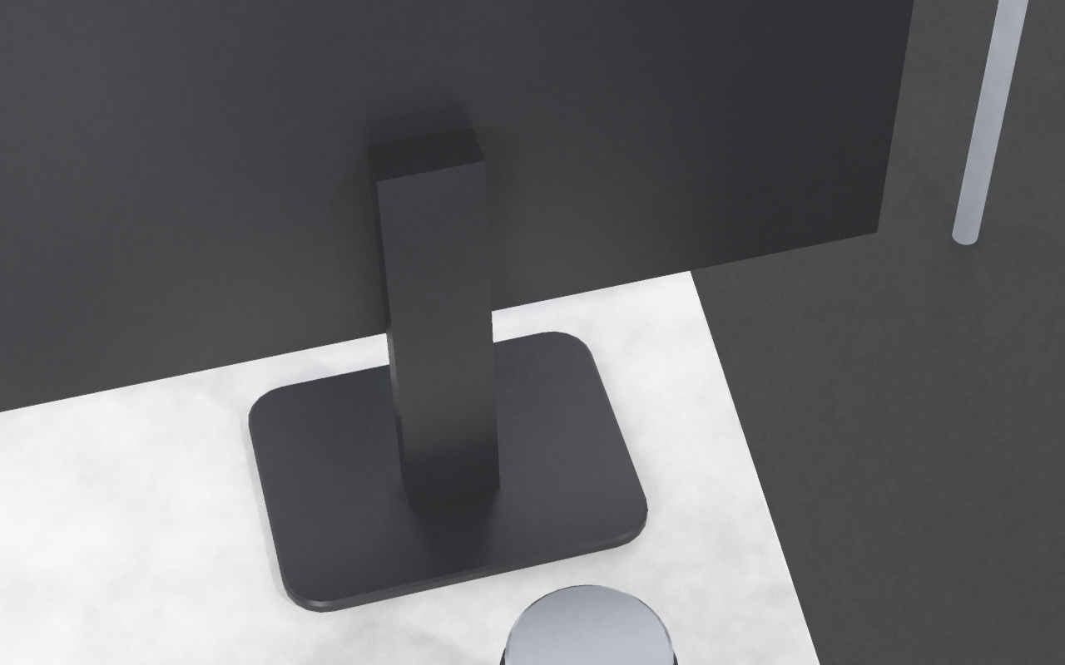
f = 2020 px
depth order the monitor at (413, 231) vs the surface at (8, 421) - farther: the surface at (8, 421)
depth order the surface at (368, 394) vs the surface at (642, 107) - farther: the surface at (368, 394)
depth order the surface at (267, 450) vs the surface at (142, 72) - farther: the surface at (267, 450)
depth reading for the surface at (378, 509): 119.9 centimetres
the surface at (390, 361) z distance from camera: 112.7 centimetres
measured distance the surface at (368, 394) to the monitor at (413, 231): 24.9 centimetres
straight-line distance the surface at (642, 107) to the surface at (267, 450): 34.3 centimetres
